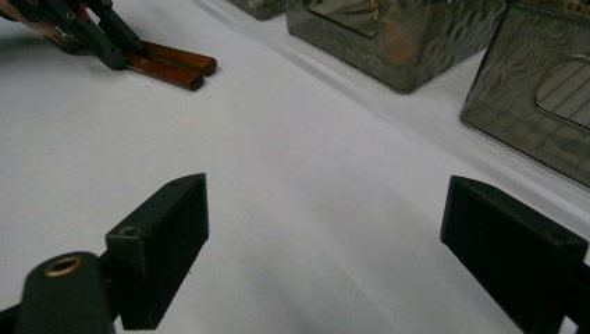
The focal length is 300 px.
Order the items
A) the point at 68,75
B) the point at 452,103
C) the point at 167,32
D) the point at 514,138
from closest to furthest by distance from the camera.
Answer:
the point at 514,138
the point at 452,103
the point at 68,75
the point at 167,32

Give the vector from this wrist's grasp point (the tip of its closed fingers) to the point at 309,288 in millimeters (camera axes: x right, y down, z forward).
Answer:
(-2, 48, 23)

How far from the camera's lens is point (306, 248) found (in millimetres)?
149

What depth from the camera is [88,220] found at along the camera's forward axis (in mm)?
166

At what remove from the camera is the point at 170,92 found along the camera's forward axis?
0.246 meters

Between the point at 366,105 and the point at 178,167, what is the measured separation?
0.137m

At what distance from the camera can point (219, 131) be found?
0.691 feet

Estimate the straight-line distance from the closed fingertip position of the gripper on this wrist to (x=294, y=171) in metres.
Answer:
0.071

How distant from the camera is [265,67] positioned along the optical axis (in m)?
0.264

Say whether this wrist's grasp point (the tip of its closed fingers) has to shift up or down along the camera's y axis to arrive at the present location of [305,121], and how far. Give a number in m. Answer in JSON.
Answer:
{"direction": "up", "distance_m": 0.038}

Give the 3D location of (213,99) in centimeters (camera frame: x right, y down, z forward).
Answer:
(-6.3, -5.3, 23.6)

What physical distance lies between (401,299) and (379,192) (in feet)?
0.190

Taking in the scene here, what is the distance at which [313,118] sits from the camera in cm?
21.4

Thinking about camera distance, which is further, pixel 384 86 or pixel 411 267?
pixel 384 86

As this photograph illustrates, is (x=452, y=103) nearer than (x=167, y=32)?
Yes

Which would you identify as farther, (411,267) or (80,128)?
(80,128)

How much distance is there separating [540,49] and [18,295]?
10.49 inches

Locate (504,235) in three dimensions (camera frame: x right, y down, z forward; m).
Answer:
(0.051, 0.017, 0.074)

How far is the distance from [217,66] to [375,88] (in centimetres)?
13.9

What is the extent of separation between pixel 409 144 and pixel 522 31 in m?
0.080

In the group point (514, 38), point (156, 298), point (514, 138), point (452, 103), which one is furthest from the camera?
point (452, 103)

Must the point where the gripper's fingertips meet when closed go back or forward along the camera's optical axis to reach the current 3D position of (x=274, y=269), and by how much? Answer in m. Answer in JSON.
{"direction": "forward", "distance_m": 0.030}

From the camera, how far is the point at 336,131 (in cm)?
20.4

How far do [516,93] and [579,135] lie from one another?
0.036 m

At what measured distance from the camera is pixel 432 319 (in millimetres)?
124

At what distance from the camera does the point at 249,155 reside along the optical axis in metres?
0.194

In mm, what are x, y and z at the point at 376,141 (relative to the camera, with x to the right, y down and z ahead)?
(53, -17, 196)
